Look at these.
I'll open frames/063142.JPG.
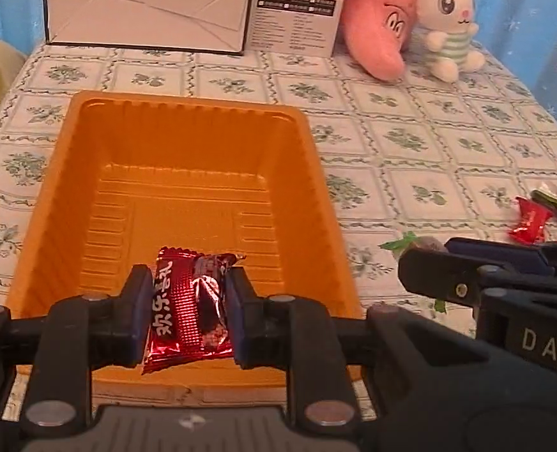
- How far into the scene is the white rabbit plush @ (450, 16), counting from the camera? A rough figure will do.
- approximately 62 cm
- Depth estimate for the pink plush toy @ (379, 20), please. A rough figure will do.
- approximately 64 cm
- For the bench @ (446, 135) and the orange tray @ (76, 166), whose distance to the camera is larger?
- the bench
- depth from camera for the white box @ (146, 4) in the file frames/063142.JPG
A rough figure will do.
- approximately 55 cm
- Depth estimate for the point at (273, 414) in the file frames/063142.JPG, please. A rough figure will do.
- approximately 7 cm
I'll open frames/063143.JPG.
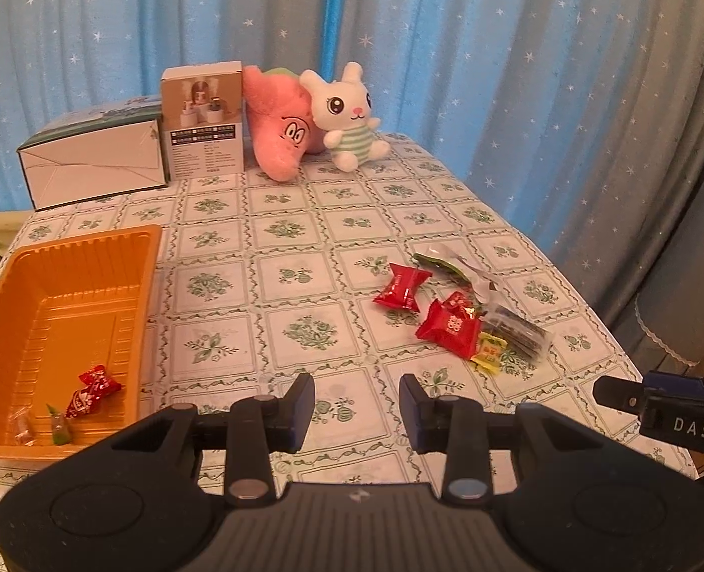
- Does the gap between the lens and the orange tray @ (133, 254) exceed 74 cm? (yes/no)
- no
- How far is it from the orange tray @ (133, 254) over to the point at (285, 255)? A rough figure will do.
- approximately 19 cm
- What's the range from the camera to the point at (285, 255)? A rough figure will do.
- approximately 46 cm
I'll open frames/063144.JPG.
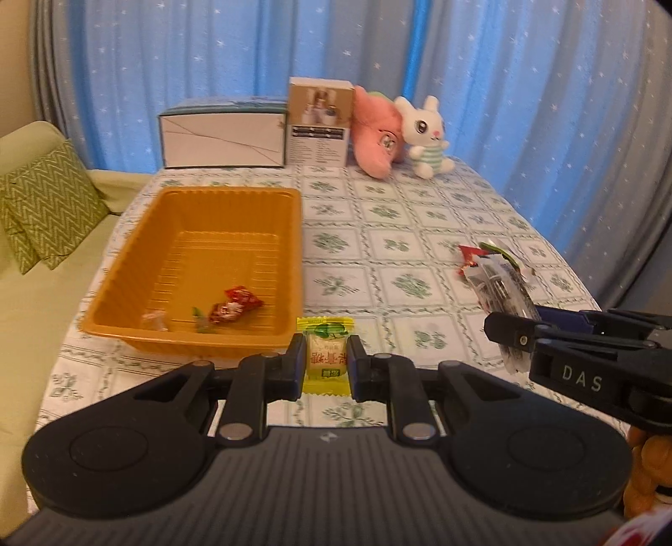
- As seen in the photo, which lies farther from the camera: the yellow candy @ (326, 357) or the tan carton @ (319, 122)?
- the tan carton
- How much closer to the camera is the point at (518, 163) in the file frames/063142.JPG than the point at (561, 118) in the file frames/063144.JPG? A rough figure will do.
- 12 cm
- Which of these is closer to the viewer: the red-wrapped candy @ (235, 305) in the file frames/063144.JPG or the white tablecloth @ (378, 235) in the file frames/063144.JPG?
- the red-wrapped candy
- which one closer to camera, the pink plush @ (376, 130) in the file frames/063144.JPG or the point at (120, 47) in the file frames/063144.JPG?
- the pink plush @ (376, 130) in the file frames/063144.JPG
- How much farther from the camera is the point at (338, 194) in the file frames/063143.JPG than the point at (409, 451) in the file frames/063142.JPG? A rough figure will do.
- 52 cm
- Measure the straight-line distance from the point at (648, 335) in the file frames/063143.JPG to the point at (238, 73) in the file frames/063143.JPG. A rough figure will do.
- approximately 139 cm
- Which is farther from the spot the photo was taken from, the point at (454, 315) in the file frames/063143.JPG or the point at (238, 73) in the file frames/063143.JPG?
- the point at (238, 73) in the file frames/063143.JPG
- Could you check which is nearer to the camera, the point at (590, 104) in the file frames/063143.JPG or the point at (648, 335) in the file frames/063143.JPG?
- the point at (590, 104) in the file frames/063143.JPG
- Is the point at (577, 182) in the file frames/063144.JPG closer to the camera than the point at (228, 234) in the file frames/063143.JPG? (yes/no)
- no
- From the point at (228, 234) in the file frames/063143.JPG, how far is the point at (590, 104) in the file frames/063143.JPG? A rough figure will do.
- approximately 101 cm
